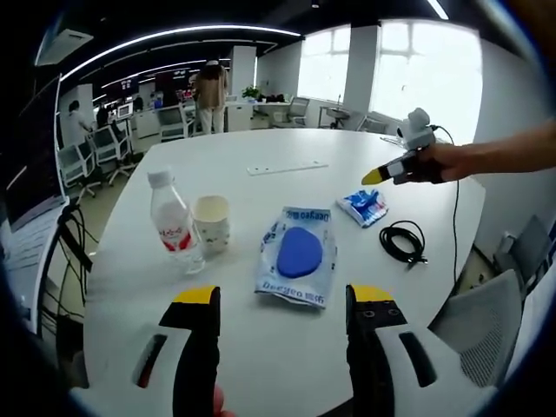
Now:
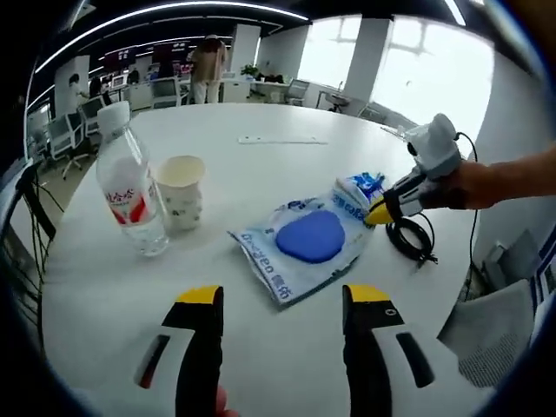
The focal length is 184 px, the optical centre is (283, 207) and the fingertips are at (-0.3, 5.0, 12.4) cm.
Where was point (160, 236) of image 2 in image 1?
[199, 258]
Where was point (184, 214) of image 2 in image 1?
[216, 240]
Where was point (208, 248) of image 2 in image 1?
[235, 265]
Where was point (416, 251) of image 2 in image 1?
[407, 255]
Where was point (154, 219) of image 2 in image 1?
[196, 246]
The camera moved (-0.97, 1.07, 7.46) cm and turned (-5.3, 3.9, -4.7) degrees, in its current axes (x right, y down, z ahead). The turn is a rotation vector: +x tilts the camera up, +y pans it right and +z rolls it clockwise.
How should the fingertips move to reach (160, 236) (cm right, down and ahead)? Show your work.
In image 1: (199, 258)
Lens distortion: too large to triangulate
Estimated depth ≈ 17.3 cm
Right of the camera ≈ -14.1 cm
Down from the camera ≈ 3.4 cm
From the fingertips = (right, down, depth) − fingertips = (-14.1, 3.4, 17.3) − (-0.3, 5.0, 12.4) = (-13.8, -1.6, 4.9) cm
Is that point where the fingertips would close? no
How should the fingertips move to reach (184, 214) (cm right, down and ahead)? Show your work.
In image 1: (216, 240)
Lens distortion: too large to triangulate
Estimated depth ≈ 19.7 cm
Right of the camera ≈ -11.9 cm
Down from the camera ≈ 0.9 cm
From the fingertips = (right, down, depth) − fingertips = (-11.9, 0.9, 19.7) − (-0.3, 5.0, 12.4) = (-11.6, -4.1, 7.3) cm
Is that point where the fingertips would close? no
